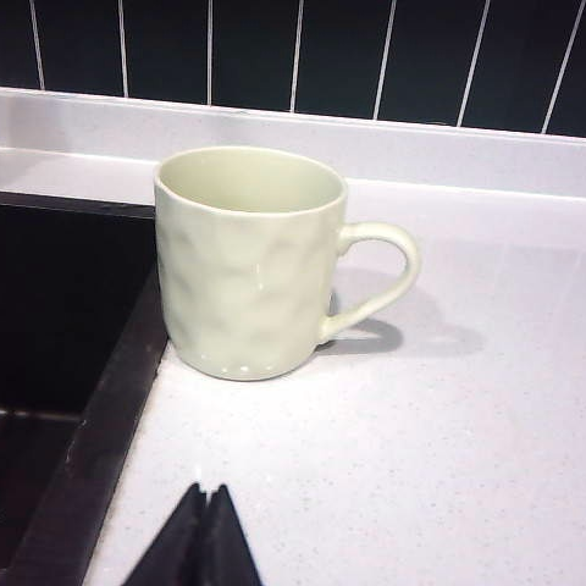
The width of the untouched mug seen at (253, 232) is 123 mm.
